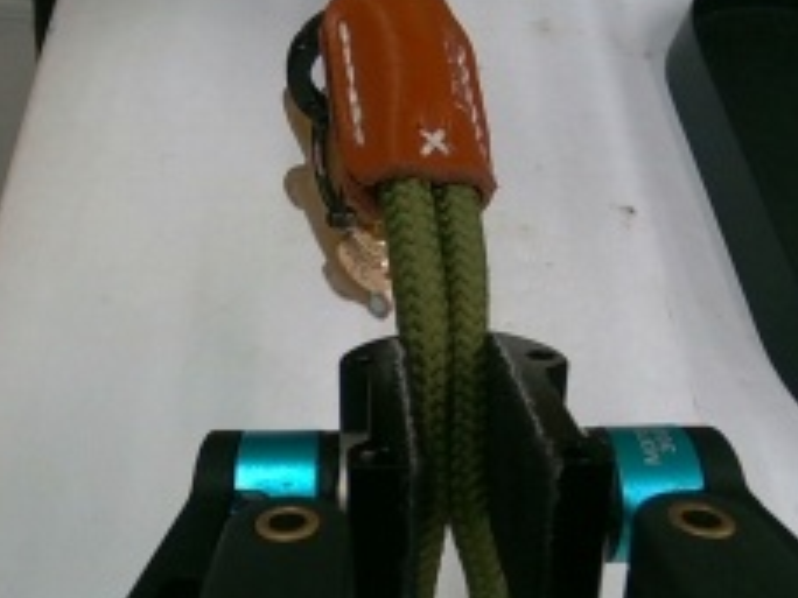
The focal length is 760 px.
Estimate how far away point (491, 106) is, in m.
0.356
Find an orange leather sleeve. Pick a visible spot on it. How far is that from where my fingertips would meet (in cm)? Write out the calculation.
Where the fingertips would meet: at (427, 417), depth ≈ 11.2 cm
Orange leather sleeve: at (404, 89), depth ≈ 8.5 cm
Ahead = object depth − fingertip depth = 8.5 − 11.2 = -2.7 cm
Right of the fingertips ≈ -0.5 cm
Down from the fingertips ≈ -3.8 cm
Distance = √(ahead² + right² + down²) = √((-2.7)² + (-0.5)² + (-3.8)²) = 4.7 cm
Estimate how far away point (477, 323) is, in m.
0.090
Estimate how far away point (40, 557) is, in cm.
22.7
